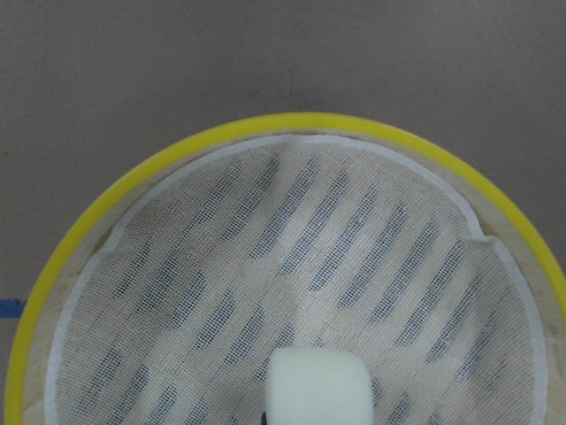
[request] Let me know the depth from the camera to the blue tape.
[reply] around 21.0 centimetres
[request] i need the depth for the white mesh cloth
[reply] around 19.0 centimetres
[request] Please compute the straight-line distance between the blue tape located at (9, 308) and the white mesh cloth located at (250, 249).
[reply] around 13.1 centimetres
